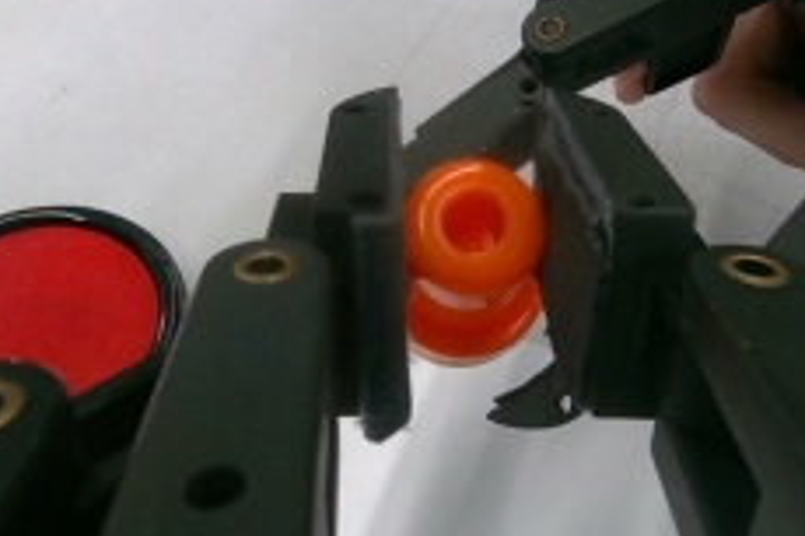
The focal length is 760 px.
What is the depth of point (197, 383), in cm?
6.3
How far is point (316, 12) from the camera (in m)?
0.280
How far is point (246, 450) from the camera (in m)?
0.057
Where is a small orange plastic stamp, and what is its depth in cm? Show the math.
Position in the image: (474, 218)
Edges: (476, 159), (476, 362)
Apparent size = 362 - 159 = 203 px
Real size ≈ 3.0 cm
Depth = focal length * real size / apparent size = 760 * 3.0 / 203 = 11.2 cm
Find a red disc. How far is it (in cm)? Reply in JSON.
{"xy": [43, 299], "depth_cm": 18.3}
